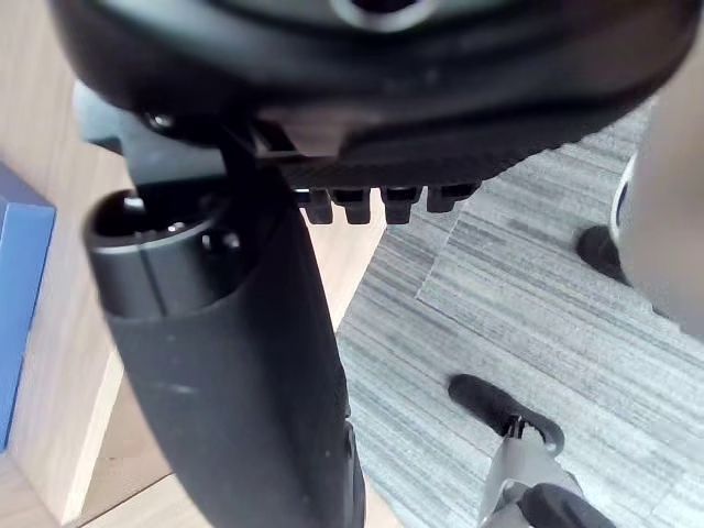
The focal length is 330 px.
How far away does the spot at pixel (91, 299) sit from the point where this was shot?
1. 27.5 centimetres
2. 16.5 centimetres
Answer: 1.
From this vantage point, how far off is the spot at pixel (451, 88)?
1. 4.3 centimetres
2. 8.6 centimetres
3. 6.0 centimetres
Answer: 1.
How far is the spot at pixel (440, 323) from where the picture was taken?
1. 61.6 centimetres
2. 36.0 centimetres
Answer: 1.
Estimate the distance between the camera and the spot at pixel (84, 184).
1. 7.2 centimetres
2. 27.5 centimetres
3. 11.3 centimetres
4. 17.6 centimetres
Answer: 2.
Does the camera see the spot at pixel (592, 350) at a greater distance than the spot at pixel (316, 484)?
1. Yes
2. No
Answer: 1.
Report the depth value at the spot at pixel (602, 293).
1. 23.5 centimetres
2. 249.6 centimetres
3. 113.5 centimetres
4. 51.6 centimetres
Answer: 4.
